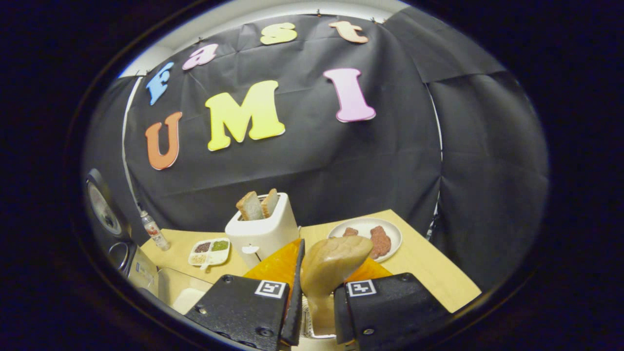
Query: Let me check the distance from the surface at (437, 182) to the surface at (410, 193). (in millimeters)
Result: They're about 190 millimeters apart.
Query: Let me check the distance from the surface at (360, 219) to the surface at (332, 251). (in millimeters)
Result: They're about 432 millimeters apart.
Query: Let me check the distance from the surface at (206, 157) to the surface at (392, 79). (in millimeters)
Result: They're about 975 millimeters apart.
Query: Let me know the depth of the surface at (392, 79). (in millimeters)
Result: Roughly 550 millimeters.
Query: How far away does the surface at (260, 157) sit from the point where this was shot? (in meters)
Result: It's roughly 0.61 meters from the lens.
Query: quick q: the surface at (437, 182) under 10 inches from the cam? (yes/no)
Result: No.
